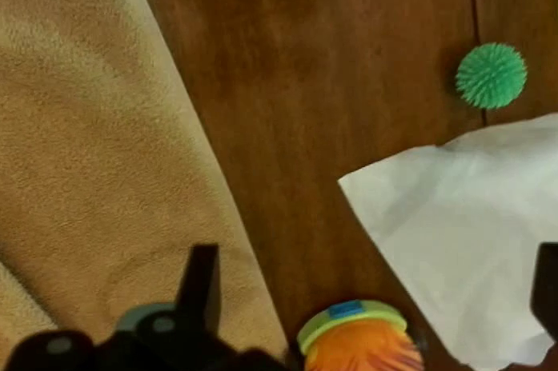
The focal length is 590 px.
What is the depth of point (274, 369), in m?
0.094
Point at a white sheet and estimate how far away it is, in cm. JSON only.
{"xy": [499, 206], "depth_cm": 37.7}
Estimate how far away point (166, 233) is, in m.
0.378
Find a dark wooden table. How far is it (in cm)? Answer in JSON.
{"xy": [266, 53], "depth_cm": 35.2}
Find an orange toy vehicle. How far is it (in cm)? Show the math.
Location: (361, 362)
Edge pixels: (303, 357), (414, 341)
Apparent size = sqrt((414 - 303)**2 + (357 - 341)**2) = 112 px
Physical size ~ 7.2 cm
Depth = focal length * physical size / apparent size = 590 * 7.2 / 112 = 37.9 cm
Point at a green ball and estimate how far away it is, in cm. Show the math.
Location: (491, 77)
Edge pixels: (455, 76), (527, 76)
Apparent size = 527 - 455 = 72 px
Physical size ~ 4.1 cm
Depth = focal length * physical size / apparent size = 590 * 4.1 / 72 = 33.6 cm
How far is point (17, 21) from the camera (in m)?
0.326
